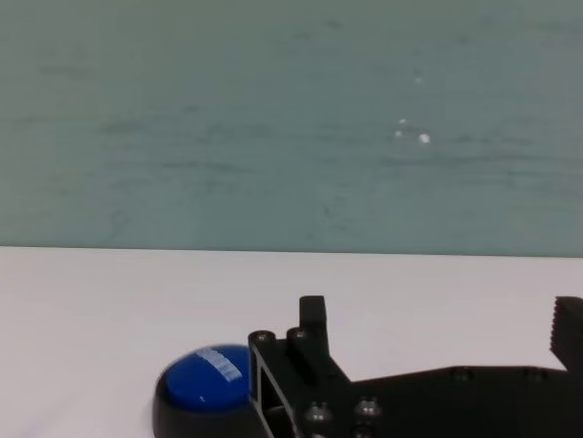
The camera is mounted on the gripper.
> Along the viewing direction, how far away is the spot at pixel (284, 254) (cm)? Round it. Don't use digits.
Sixty-eight centimetres.
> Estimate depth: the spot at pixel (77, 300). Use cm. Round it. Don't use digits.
Fifty-nine centimetres.
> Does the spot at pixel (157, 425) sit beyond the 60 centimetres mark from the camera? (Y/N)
N.
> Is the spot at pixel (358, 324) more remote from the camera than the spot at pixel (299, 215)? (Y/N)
N.
